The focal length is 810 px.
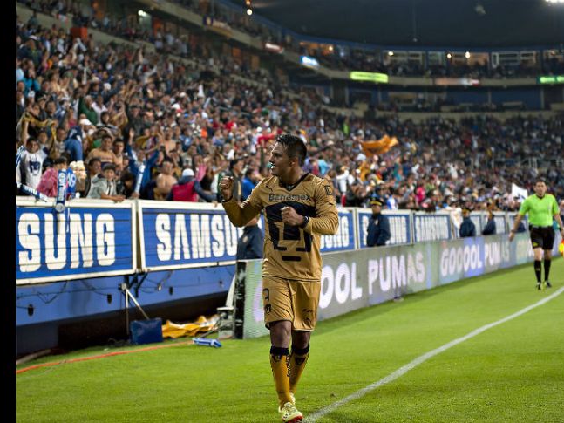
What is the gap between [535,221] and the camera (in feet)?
59.3

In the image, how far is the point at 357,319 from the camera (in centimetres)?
1478

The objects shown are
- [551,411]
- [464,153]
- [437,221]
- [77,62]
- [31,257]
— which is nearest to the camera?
[551,411]

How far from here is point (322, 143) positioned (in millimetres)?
41749

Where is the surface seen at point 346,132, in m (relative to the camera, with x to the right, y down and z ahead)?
(4.32, -5.31, 54.40)

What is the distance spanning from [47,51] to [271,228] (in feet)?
53.2

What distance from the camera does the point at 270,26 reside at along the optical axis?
202 ft

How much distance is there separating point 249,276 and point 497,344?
12.3ft

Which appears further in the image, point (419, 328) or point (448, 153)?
point (448, 153)

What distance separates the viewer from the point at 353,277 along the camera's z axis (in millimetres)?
16054

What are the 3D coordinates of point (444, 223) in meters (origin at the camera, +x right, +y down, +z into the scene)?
(5.83, 0.44, 29.19)

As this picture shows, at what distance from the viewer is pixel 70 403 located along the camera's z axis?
24.2 ft

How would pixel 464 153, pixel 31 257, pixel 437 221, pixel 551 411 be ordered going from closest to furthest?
1. pixel 551 411
2. pixel 31 257
3. pixel 437 221
4. pixel 464 153

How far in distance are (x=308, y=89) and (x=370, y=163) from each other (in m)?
25.4

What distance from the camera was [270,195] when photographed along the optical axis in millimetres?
6522

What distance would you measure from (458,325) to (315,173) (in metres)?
15.9

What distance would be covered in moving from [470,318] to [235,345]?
14.9ft

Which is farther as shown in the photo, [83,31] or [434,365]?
[83,31]

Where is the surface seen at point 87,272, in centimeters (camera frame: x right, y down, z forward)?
(-270, 85, 1136)

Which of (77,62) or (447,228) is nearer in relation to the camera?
(77,62)

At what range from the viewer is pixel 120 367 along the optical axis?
377 inches

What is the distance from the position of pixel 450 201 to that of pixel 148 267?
23.6m

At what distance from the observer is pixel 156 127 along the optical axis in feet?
70.6
